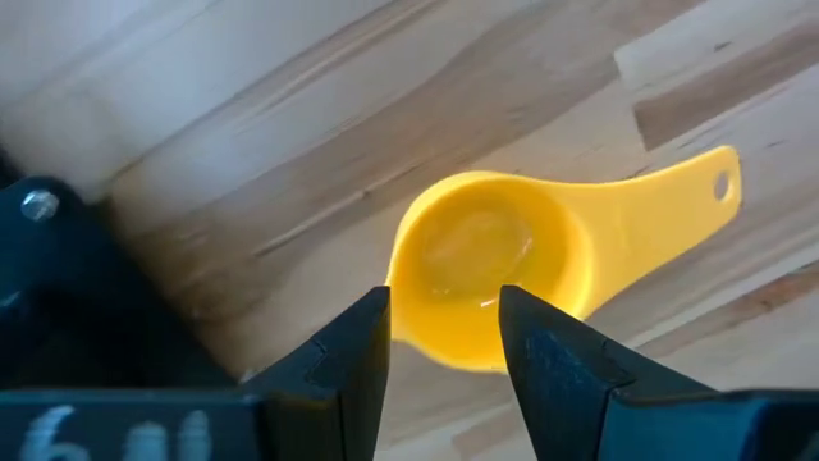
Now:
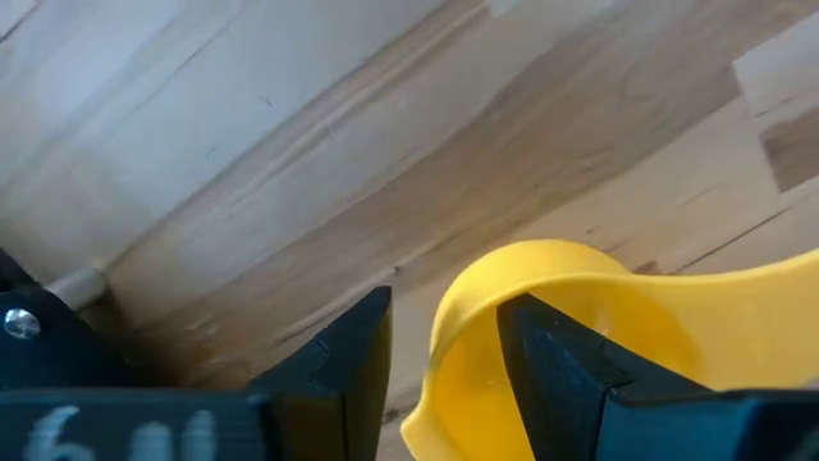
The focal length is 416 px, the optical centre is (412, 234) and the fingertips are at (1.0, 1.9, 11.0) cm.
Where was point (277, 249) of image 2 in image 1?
[268, 168]
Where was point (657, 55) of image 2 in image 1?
[564, 42]
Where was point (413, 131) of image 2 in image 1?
[386, 81]
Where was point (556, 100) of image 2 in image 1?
[493, 68]
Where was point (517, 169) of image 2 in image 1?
[465, 117]
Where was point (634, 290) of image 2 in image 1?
[544, 193]
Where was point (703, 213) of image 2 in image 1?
[595, 163]
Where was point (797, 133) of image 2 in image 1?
[656, 109]
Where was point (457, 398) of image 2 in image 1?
[411, 304]
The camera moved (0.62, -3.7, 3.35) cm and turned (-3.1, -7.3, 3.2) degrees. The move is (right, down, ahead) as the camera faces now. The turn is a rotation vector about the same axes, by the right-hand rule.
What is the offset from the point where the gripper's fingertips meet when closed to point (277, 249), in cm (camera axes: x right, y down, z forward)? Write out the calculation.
In image 1: (268, 168)
Lens distortion: small
Corrected for the turn = (268, 168) rotated by (3.1, 7.3, -3.2) degrees = (320, 154)
Disparity in y = 154 − 249 = -95 px
Pixels from centre = 154 − 234 = -80 px
Depth = (focal length × move down − pixels from centre × move ahead) / disparity = (416 × (-3.7) − (-80) × 3.35) / (-95) = (-1539.2 − (-268)) / (-95) = -1271.2 / (-95) = 13.4 cm
Right of the camera = (x − centre x) × depth / focal length = (277 − 412) × 13.4 / 416 = -4.3 cm
Down from the camera = (y − centre y) × depth / focal length = (249 − 234) × 13.4 / 416 = 0.5 cm
Offset = (right, down, depth) − fingertips = (-4.3, 0.5, 13.4) − (1.0, 1.9, 11.0) = (-5.3, -1.4, 2.4) cm
Would closing now pinch that exact spot? no
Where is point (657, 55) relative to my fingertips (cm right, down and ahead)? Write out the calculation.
In image 1: (564, 42)
Lens distortion: small
Corrected for the turn = (564, 42) rotated by (3.1, 7.3, -3.2) degrees = (620, -9)
Disparity in y = -9 − 55 = -64 px
Pixels from centre = -9 − 234 = -243 px
Depth = (focal length × move down − pixels from centre × move ahead) / disparity = (416 × (-3.7) − (-243) × 3.35) / (-64) = (-1539.2 − (-814.05)) / (-64) = -725.15 / (-64) = 11.3 cm
Right of the camera = (x − centre x) × depth / focal length = (657 − 412) × 11.3 / 416 = 6.7 cm
Down from the camera = (y − centre y) × depth / focal length = (55 − 234) × 11.3 / 416 = -4.9 cm
Offset = (right, down, depth) − fingertips = (6.7, -4.9, 11.3) − (1.0, 1.9, 11.0) = (5.7, -6.8, 0.3) cm
Would closing now pinch that exact spot? no
